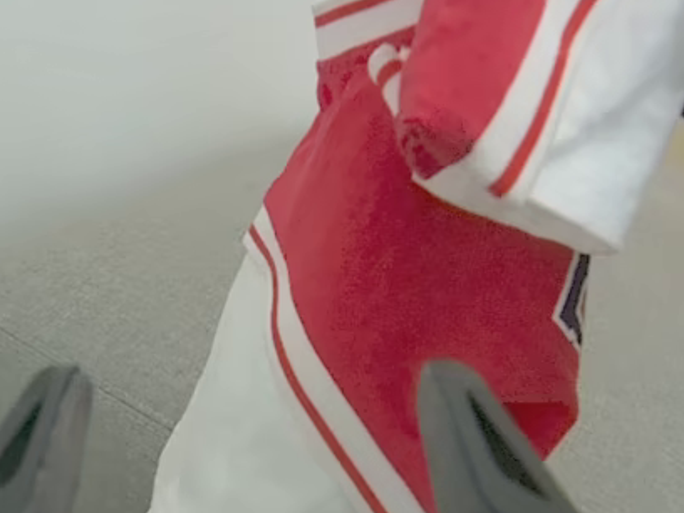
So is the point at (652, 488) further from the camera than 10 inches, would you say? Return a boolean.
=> true
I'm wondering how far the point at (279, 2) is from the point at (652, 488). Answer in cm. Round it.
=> about 67 centimetres
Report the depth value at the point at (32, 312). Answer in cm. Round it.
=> about 47 centimetres
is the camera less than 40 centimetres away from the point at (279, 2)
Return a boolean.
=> false
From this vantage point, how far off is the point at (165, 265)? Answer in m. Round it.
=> about 0.51 metres
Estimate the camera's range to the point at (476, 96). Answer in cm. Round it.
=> about 16 centimetres
